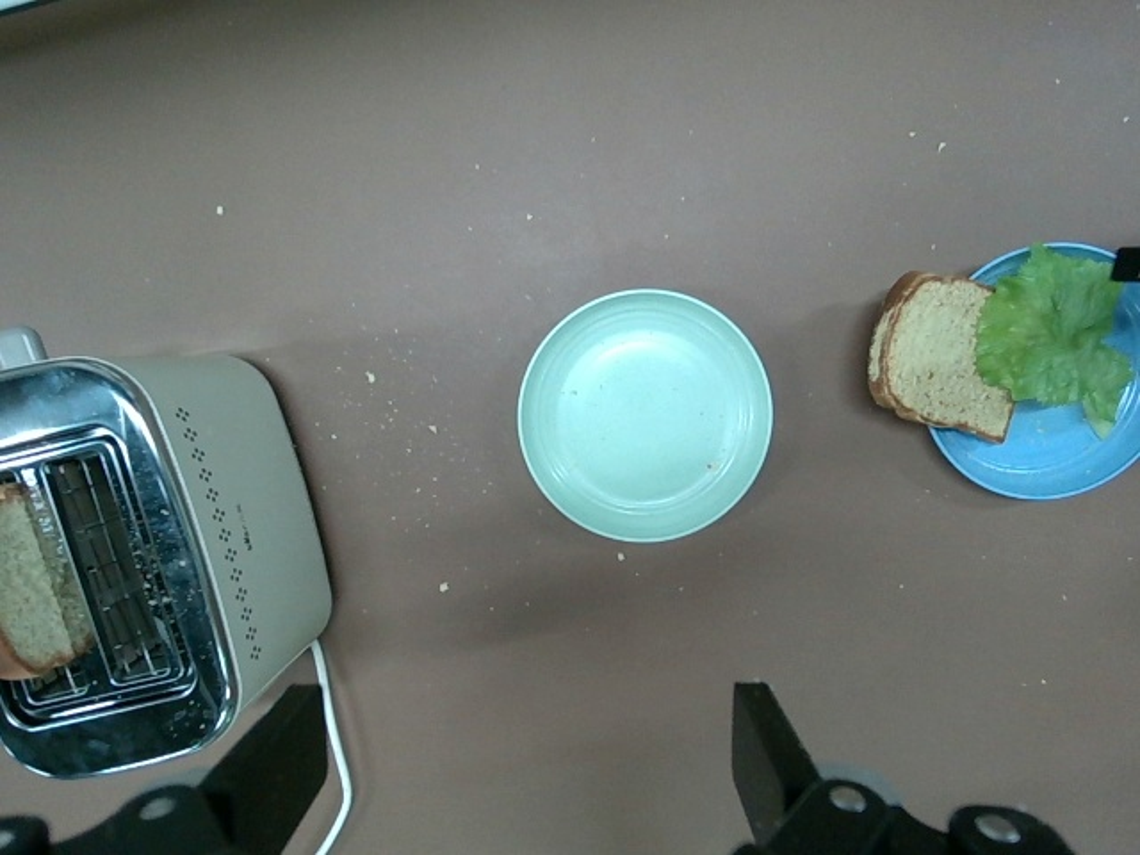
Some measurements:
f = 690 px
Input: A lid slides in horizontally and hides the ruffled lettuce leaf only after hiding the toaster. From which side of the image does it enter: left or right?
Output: Left
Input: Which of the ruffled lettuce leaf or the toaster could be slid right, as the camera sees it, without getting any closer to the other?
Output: The ruffled lettuce leaf
